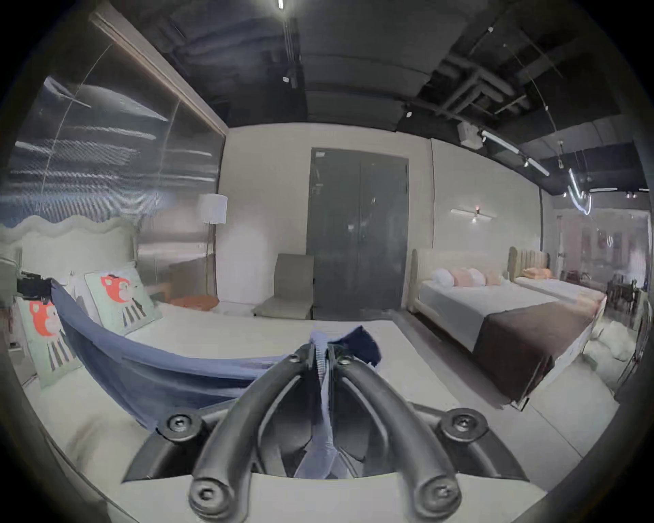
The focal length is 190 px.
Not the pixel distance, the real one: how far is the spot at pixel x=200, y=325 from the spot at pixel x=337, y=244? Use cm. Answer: 203.1 cm
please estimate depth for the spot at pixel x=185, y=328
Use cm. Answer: 82.7 cm
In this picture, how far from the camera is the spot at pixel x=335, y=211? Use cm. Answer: 258.5 cm
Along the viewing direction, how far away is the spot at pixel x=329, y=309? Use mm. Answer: 2743 mm
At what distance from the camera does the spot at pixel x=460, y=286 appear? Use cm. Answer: 209.1 cm
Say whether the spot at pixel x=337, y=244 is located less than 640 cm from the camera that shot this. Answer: yep
